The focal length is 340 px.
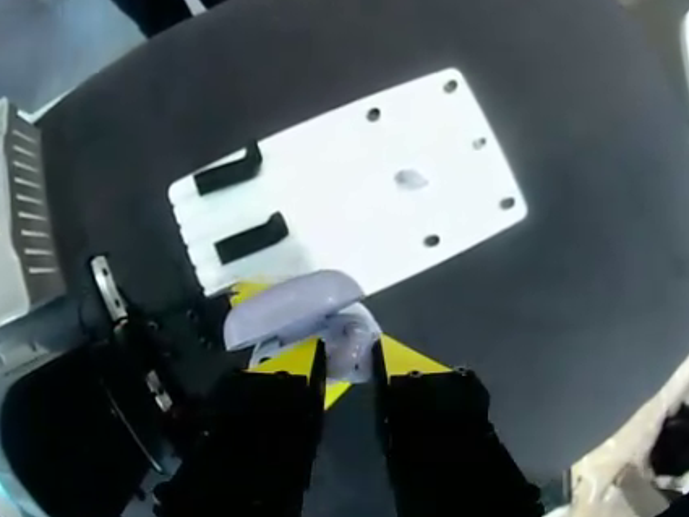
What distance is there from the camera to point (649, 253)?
0.929 ft

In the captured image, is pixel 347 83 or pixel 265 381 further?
pixel 347 83

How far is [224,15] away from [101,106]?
0.172 meters

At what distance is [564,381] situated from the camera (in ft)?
0.955

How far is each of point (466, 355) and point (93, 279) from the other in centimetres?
28.8

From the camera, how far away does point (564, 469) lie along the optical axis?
0.966 feet

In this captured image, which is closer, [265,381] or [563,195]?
[265,381]

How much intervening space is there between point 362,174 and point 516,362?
22.9 centimetres

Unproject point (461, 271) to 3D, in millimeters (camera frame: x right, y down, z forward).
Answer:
(101, 13, 288)

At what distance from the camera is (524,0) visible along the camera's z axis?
0.904ft

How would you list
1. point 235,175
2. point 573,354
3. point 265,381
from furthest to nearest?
point 573,354 → point 235,175 → point 265,381

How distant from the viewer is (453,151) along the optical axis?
0.281m

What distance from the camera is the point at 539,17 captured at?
0.276 meters

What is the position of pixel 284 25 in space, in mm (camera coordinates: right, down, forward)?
(-65, -232, 284)

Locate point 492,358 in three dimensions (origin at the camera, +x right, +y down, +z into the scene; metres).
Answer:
(0.135, 0.097, 0.291)

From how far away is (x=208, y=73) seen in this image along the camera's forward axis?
285mm

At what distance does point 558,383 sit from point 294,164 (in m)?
0.340

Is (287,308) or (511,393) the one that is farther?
(511,393)

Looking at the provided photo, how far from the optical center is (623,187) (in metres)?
0.282

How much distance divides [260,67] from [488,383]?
373mm

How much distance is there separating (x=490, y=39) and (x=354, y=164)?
20.5 centimetres

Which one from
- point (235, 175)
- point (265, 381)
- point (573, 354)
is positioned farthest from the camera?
point (573, 354)

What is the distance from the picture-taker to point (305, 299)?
0.107 meters
